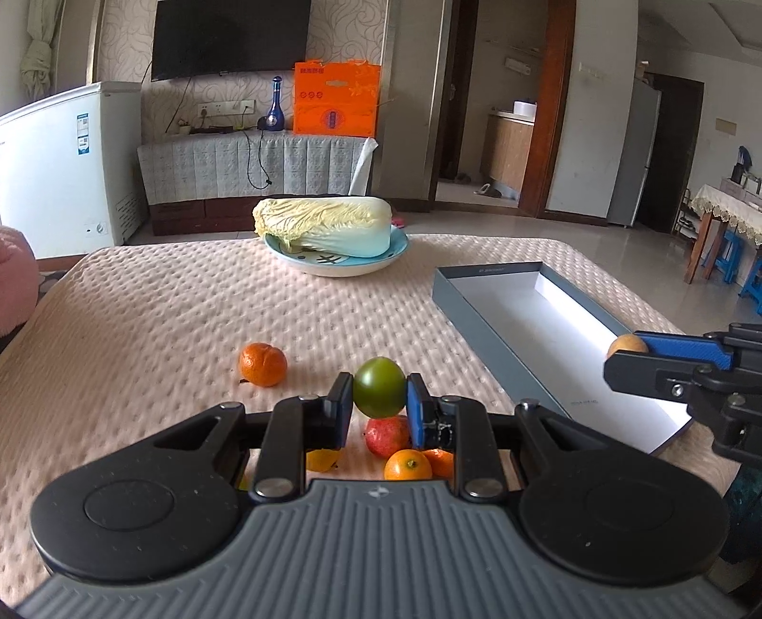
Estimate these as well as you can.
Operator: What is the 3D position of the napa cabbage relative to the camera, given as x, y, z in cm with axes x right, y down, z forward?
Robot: [-7.5, -9.6, 46.4]
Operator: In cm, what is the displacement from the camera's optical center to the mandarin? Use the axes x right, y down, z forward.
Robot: [-9.4, 5.3, 27.2]
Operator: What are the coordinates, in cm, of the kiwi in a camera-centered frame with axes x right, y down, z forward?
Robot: [11.2, 2.1, 13.2]
